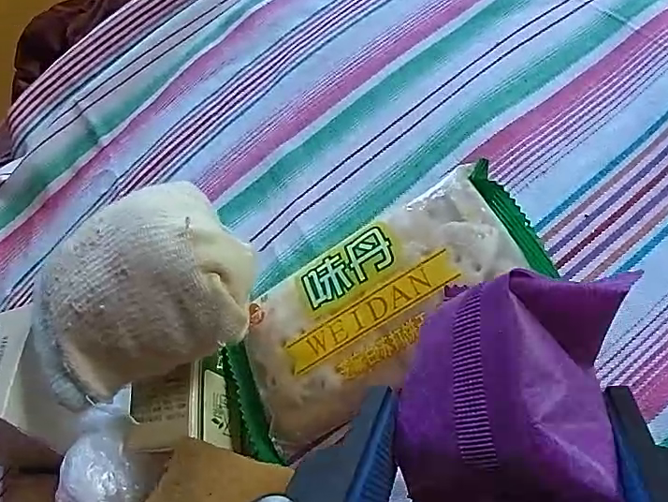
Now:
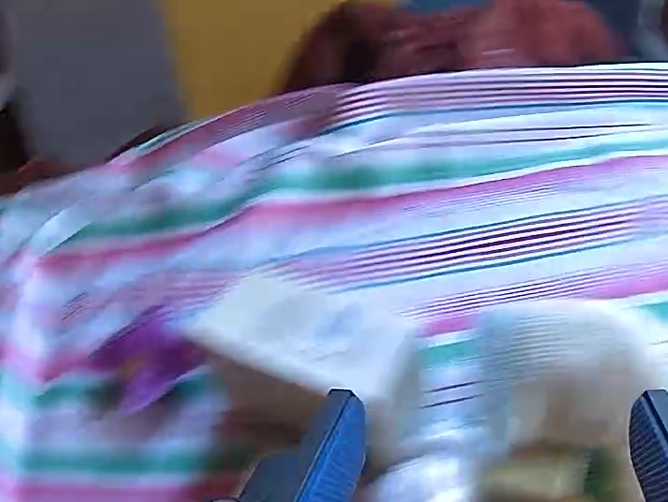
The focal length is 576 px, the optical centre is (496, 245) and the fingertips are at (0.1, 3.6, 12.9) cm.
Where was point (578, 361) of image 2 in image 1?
[96, 281]
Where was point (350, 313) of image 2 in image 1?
out of view
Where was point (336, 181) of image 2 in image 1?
[20, 198]
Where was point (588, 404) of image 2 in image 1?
[131, 324]
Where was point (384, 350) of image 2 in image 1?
[11, 356]
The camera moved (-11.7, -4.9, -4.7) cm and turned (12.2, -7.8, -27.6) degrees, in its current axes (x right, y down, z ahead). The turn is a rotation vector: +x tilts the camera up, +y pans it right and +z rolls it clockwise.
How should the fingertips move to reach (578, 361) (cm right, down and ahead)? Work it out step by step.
Match in image 1: (96, 281)
Lens distortion: too large to triangulate
Depth ≈ 18.7 cm
Right of the camera = (x − centre x) × depth ÷ focal length = (578 − 496) × 18.7 ÷ 576 = 2.7 cm
Down from the camera = (y − centre y) × depth ÷ focal length = (361 − 245) × 18.7 ÷ 576 = 3.8 cm
Offset = (right, down, depth) − fingertips = (2.7, 3.8, 18.7) − (0.1, 3.6, 12.9) = (2.6, 0.2, 5.8) cm
Would closing now pinch that exact spot? no
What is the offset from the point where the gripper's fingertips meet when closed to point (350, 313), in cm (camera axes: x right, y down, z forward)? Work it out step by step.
Match in image 1: out of view, so can't triangulate
Depth ≈ 23.1 cm
Right of the camera ≈ -6.0 cm
Down from the camera ≈ 2.8 cm
Offset = (right, down, depth) − fingertips = (-6.0, 2.8, 23.1) − (0.1, 3.6, 12.9) = (-6.1, -0.8, 10.2) cm
Would closing now pinch that exact spot? no
